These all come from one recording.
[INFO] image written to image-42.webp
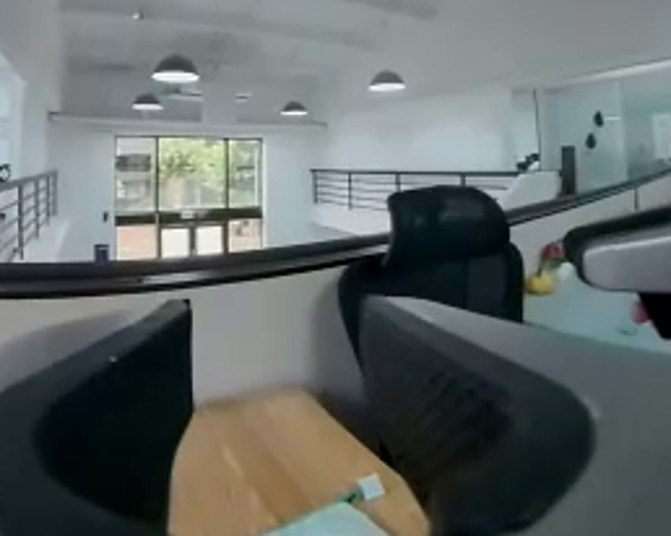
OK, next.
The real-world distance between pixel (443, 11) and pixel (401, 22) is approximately 0.74 m.
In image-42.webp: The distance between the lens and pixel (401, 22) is 5.56 m.
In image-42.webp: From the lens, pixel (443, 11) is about 5.16 m away.
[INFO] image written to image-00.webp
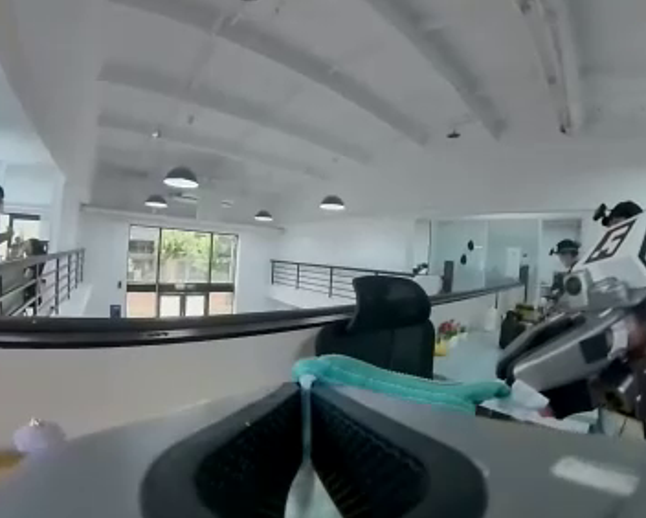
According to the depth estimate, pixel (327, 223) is 6.29 m from the camera.
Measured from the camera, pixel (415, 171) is 5.48 m away.
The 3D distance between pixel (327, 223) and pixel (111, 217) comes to 4.98 m.
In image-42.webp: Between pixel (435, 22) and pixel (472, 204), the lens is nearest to pixel (472, 204).
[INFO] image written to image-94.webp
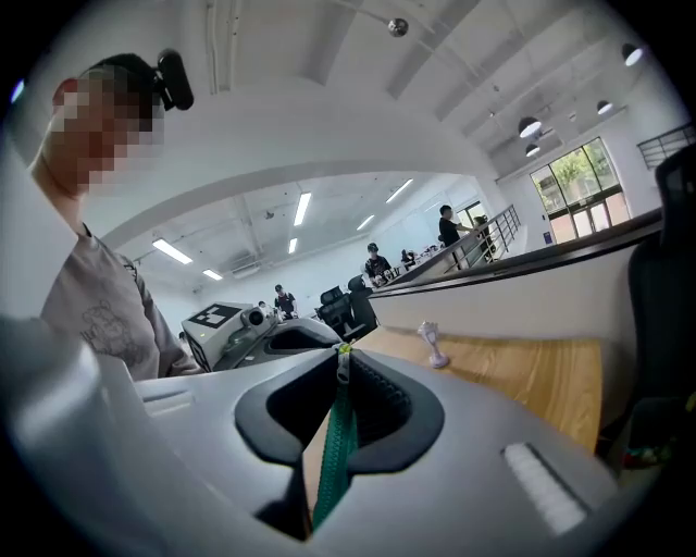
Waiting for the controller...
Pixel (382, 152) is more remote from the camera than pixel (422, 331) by 1.02 m.
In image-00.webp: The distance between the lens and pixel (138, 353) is 0.51 m.
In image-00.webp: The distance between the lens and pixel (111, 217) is 5.22 m.
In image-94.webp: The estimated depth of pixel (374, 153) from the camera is 1.52 m.
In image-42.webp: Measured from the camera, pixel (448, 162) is 5.84 m away.
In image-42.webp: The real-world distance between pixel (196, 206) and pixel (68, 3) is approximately 3.90 m.
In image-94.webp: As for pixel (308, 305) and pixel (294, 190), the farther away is pixel (308, 305).
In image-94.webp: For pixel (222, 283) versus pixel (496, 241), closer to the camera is pixel (496, 241).
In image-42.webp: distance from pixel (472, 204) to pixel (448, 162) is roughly 5.32 m
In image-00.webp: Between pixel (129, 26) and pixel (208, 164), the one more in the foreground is pixel (129, 26).
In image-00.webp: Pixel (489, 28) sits 2.16 m from the camera.
